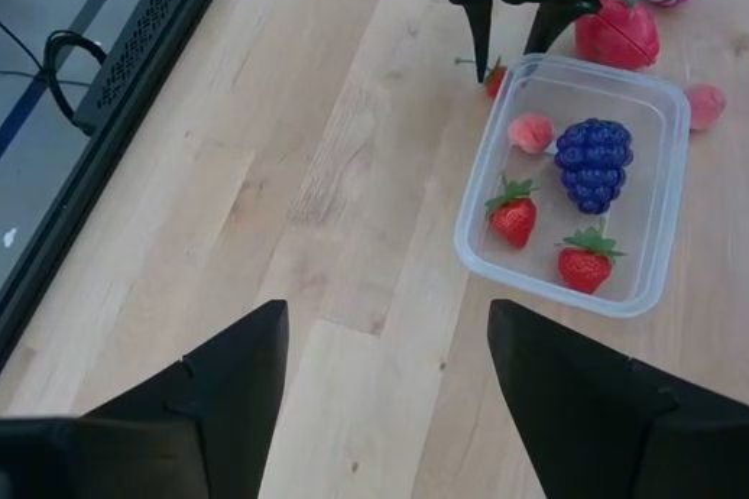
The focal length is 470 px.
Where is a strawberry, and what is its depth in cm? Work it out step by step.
Position in the image: (511, 209)
Endpoints: (511, 182), (511, 243)
Size in pixels = 243 − 182 = 61 px
True size ≈ 4.3 cm
Depth = focal length × true size ÷ size in pixels = 470 × 4.3 ÷ 61 = 33.1 cm
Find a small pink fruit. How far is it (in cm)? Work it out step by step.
Position in the image: (529, 132)
Endpoints: (518, 118), (546, 147)
Size in pixels = √((546 − 518)² + (147 − 118)²) = 40 px
True size ≈ 3.0 cm
Depth = focal length × true size ÷ size in pixels = 470 × 3.0 ÷ 40 = 35.2 cm
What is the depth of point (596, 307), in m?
0.268
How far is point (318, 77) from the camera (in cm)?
41.0
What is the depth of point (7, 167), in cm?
145.2
